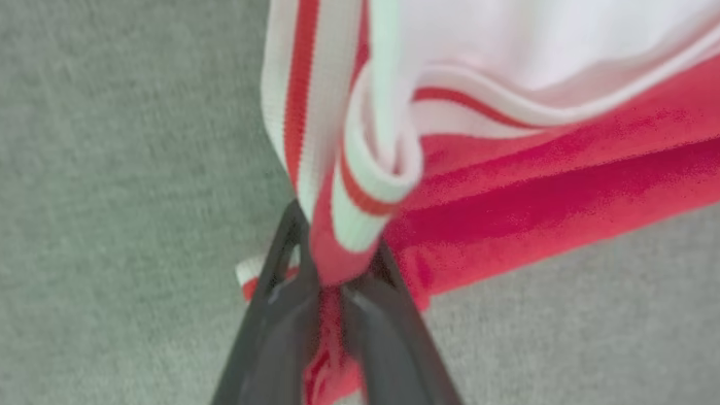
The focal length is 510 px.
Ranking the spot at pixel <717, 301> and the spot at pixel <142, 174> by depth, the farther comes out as the spot at pixel <717, 301>.
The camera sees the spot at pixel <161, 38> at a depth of 0.102 m.
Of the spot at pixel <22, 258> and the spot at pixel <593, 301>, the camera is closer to the spot at pixel <22, 258>.
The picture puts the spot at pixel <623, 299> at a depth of 0.154 m.
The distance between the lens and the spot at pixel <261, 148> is 0.115 m.
